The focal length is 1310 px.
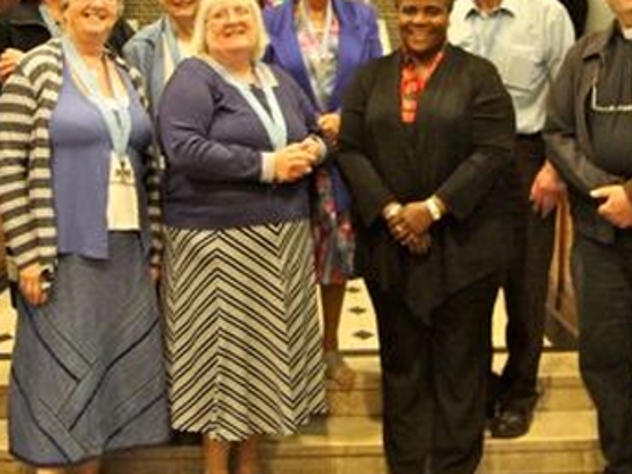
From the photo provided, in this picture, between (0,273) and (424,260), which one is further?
(0,273)

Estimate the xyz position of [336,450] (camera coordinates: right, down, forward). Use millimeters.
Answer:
(68, 716, 4420)

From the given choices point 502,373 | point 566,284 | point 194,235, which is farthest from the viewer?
point 566,284

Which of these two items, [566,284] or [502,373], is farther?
[566,284]

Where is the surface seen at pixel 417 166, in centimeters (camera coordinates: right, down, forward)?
(30, -21, 386)

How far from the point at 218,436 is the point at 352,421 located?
0.89 m

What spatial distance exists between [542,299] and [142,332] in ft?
4.51

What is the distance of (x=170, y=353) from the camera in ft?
12.7

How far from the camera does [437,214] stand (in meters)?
3.79

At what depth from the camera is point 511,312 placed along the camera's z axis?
14.3 feet

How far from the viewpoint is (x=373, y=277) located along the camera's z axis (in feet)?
12.9

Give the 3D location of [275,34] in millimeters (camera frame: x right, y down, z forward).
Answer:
(-133, -663, 4263)

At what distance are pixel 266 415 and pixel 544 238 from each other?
1121 mm

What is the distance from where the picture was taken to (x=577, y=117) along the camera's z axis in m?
3.86

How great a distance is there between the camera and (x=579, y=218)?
3.91 meters

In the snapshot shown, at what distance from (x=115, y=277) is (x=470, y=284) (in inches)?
41.3

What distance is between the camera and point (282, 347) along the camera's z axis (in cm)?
389

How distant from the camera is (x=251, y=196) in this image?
3814 millimetres

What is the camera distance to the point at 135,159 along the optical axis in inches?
148

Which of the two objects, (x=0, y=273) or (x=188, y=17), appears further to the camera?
(x=0, y=273)

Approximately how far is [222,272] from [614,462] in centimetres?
133

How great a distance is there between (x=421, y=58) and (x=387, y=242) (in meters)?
0.56

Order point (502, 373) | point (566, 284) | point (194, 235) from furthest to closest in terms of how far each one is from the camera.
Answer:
point (566, 284) → point (502, 373) → point (194, 235)
